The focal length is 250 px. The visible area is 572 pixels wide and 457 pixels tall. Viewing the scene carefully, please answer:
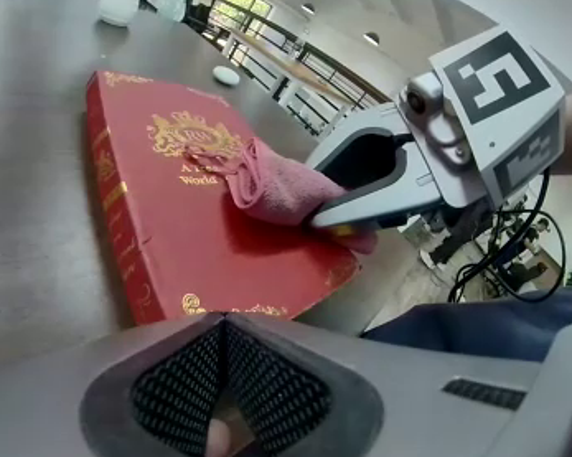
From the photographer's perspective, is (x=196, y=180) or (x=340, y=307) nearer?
(x=196, y=180)

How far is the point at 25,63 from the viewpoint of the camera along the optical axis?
0.161 m

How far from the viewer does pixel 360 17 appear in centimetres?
382.9

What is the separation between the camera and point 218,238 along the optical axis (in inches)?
5.77

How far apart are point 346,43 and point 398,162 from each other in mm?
5562

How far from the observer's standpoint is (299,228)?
7.92 inches

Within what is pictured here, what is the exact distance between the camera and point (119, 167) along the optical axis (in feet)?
0.418

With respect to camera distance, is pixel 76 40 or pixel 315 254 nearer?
pixel 315 254

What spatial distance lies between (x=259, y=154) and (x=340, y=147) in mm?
74

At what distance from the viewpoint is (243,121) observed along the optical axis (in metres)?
0.275

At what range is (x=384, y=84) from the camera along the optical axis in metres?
4.438

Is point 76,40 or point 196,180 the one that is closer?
point 196,180

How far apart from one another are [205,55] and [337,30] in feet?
16.764

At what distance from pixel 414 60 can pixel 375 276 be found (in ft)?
17.712

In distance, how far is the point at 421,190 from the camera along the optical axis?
16.4 centimetres

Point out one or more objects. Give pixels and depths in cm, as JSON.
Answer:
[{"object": "book", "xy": [183, 205], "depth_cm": 14.6}, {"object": "cloth", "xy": [271, 182], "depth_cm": 15.6}]

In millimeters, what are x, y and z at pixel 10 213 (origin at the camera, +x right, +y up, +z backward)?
(-173, 2, -99)

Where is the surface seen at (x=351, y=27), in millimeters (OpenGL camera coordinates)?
(1501, 3825, -3997)
